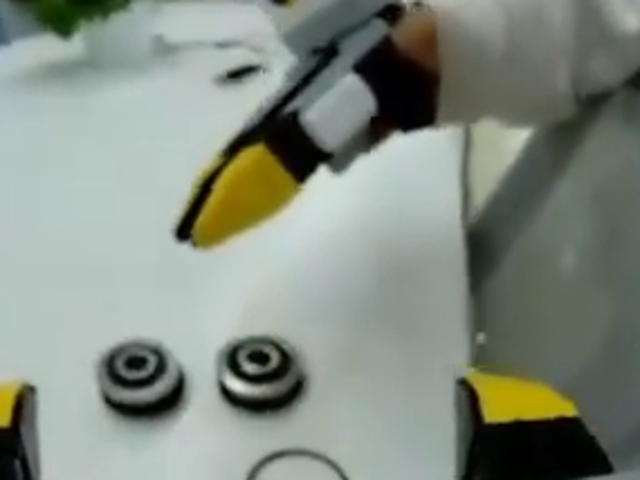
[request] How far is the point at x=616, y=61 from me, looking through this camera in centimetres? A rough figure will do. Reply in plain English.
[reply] The point at x=616, y=61 lies at roughly 24 centimeters from the camera.
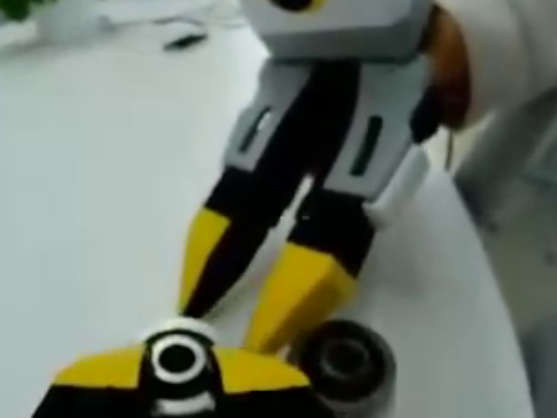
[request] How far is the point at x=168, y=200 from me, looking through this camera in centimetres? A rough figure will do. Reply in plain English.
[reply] The point at x=168, y=200 lies at roughly 23 centimeters from the camera.
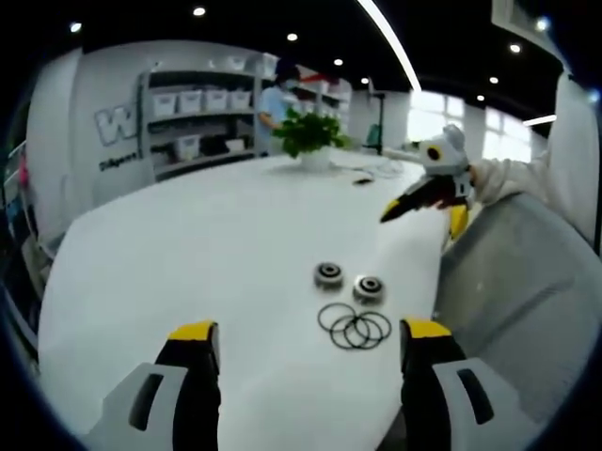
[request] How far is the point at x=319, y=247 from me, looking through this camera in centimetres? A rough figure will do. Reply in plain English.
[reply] The point at x=319, y=247 lies at roughly 35 centimeters from the camera.
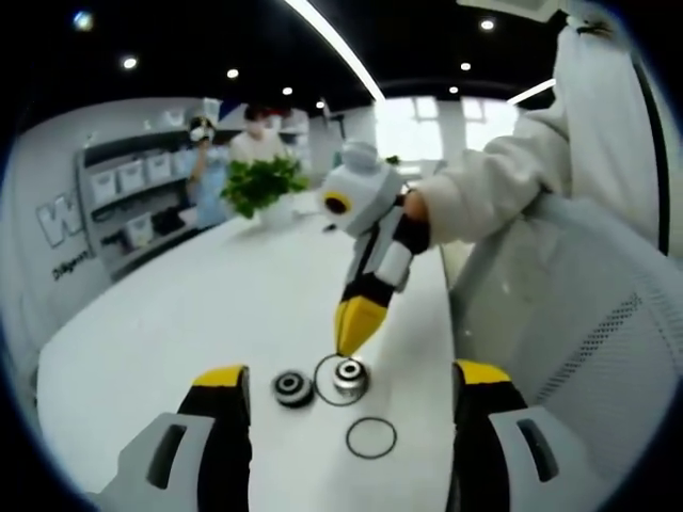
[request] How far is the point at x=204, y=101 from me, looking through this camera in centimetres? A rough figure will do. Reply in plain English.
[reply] The point at x=204, y=101 lies at roughly 176 centimeters from the camera.
